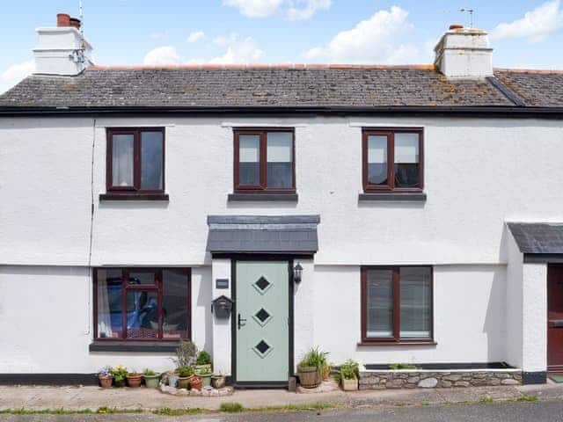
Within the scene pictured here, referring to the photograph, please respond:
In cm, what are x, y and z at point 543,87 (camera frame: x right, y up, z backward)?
(615, 290, -1195)

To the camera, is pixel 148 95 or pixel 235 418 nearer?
pixel 235 418

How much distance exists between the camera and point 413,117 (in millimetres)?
10734

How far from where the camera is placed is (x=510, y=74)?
1266 centimetres

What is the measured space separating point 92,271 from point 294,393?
485cm

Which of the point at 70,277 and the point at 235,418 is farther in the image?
the point at 70,277

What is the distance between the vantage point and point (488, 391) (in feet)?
31.5

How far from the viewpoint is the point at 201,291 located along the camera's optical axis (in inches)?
417

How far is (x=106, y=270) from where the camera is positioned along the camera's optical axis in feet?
35.3

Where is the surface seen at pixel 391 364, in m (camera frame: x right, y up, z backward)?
(2.30, -3.19, -10.57)

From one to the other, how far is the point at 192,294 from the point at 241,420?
9.84 ft

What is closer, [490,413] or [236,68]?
[490,413]

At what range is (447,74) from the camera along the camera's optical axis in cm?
1223

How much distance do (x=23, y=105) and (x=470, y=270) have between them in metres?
10.0

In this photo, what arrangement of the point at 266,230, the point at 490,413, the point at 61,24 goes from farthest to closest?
the point at 61,24
the point at 266,230
the point at 490,413

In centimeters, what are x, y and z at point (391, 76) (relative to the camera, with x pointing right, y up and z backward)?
(265, 321, -1218)

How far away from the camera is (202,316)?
34.7 feet

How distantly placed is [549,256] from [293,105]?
5924 mm

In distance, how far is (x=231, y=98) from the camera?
1105cm

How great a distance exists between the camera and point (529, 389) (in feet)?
31.6

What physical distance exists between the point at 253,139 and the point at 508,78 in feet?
21.5

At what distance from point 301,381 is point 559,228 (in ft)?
20.2

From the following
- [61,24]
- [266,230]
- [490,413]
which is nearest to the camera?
[490,413]
